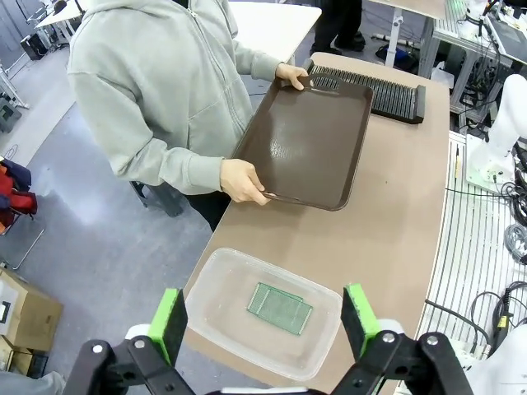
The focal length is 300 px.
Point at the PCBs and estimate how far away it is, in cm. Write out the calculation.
Position in the image: (280, 309)
Edge pixels: (252, 295), (308, 320)
Size in the image = sqrt((308 - 252)^2 + (320 - 295)^2) = 61 px
Real size ≈ 15.0 cm
Distance from the camera = focal length * real size / size in the image = 300 * 15.0 / 61 = 73.8 cm
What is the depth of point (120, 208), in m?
1.959
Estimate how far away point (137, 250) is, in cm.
178.7
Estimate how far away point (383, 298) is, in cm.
67.0
